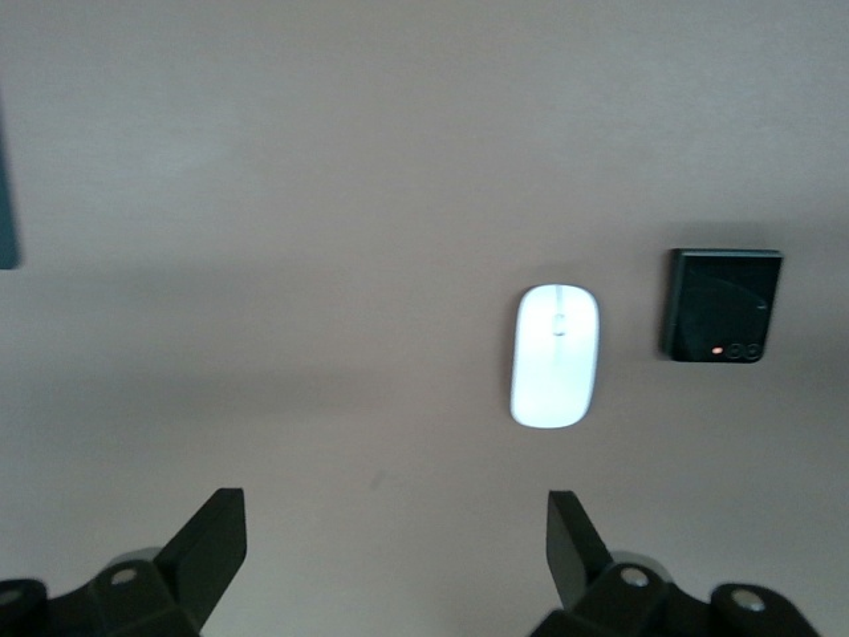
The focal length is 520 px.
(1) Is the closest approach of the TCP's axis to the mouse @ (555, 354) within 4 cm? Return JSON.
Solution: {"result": false}
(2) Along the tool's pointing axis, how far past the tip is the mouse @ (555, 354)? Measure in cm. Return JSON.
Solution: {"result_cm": 20.9}
